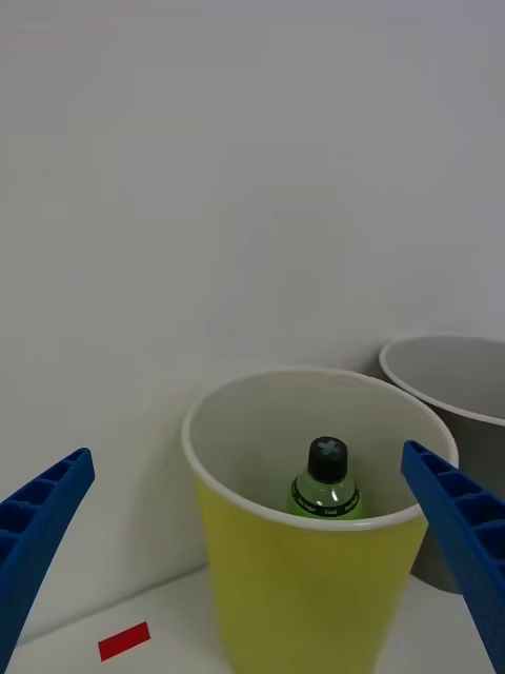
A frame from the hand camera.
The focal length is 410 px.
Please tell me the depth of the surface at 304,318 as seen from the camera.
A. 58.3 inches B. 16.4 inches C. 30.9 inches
B.
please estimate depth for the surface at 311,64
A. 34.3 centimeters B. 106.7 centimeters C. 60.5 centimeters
A.
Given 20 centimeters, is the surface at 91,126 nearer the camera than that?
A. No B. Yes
A.
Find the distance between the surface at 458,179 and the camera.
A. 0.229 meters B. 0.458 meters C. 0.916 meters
B.
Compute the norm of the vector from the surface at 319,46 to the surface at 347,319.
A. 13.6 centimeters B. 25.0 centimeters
B.
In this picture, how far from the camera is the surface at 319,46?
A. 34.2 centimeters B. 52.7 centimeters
A.
